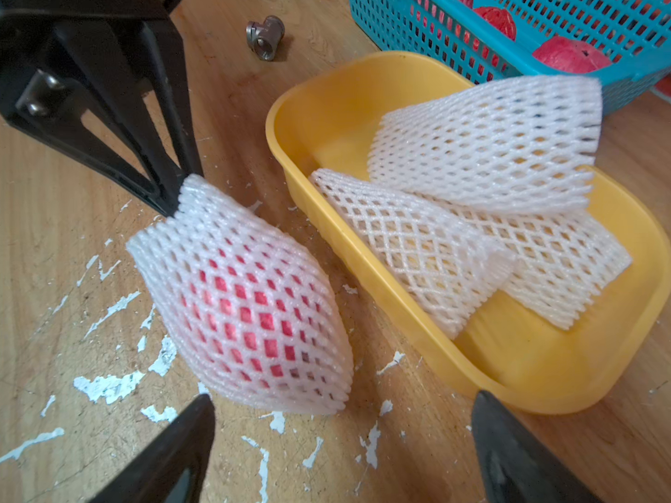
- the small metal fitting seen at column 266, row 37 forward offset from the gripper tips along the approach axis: 13.2 inches.
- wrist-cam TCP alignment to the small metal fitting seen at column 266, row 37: 3.6 inches left and 4.6 inches up.
